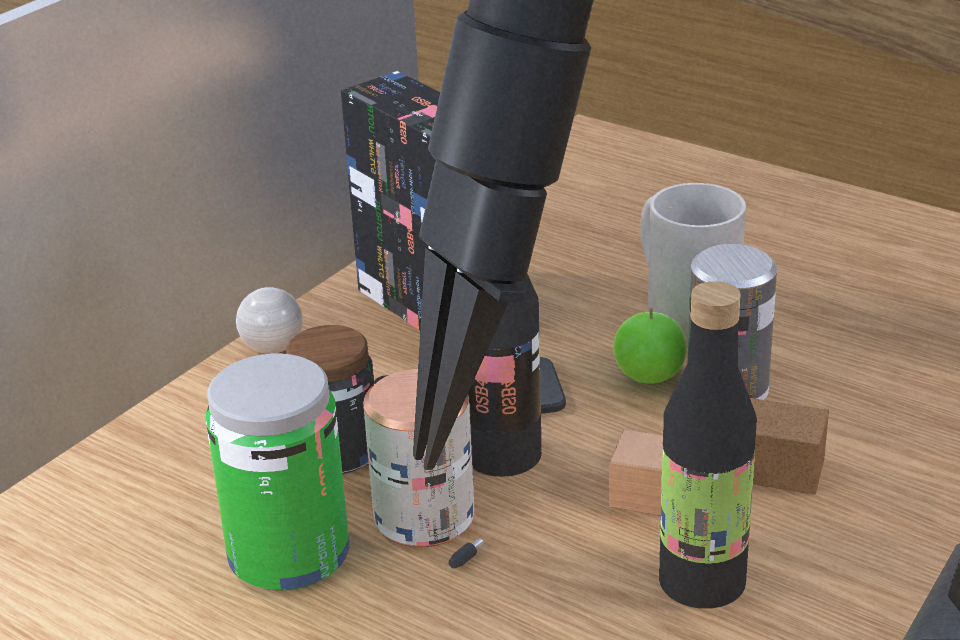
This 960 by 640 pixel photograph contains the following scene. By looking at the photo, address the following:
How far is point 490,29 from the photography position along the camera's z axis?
817 mm

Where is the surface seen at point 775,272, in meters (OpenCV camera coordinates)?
(0.227, -0.036, 1.237)

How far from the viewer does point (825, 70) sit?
3.92 metres

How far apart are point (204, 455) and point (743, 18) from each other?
10.583 feet

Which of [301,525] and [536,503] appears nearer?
[301,525]

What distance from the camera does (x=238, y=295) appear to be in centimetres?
175.7

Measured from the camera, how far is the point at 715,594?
1086mm

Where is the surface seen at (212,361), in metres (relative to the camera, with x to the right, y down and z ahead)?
(-0.229, 0.035, 1.378)

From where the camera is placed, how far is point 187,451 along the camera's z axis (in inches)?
49.92

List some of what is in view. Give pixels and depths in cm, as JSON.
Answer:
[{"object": "bottle", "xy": [708, 461], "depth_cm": 102.7}, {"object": "cube", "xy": [636, 472], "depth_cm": 116.4}]

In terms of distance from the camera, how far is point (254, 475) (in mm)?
1065

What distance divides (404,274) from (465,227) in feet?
1.78

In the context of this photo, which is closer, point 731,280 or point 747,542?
point 747,542

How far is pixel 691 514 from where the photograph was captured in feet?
3.46

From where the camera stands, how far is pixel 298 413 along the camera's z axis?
1051 mm

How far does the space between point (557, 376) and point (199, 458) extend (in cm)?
29.7

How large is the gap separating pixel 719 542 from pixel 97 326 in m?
0.77

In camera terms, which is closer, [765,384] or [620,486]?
[620,486]
